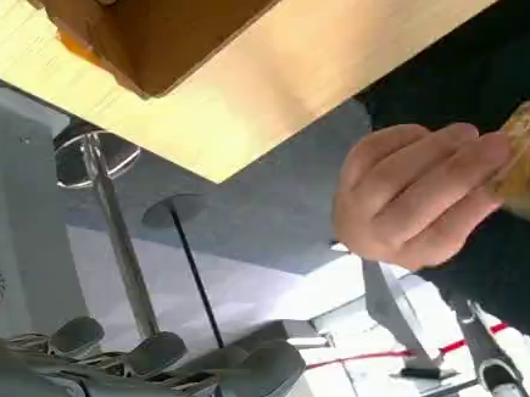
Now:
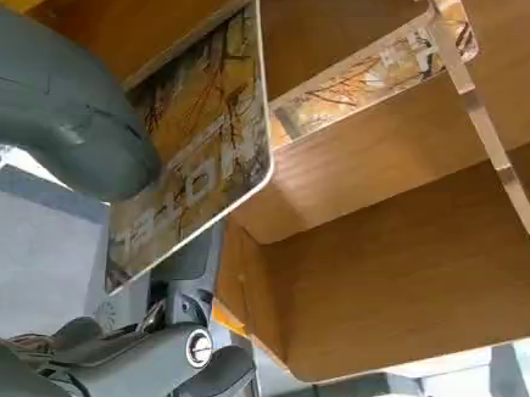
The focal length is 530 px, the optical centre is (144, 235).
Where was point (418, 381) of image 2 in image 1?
[311, 323]
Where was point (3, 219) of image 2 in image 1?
out of view
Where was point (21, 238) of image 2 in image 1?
out of view
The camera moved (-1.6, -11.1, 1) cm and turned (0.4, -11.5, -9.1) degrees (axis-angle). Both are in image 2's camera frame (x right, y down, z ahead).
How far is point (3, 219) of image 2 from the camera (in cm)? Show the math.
In image 1: out of view, so can't triangulate
Depth: about 185.8 cm
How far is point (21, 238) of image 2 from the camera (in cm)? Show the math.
In image 1: out of view, so can't triangulate
Depth: about 199.0 cm
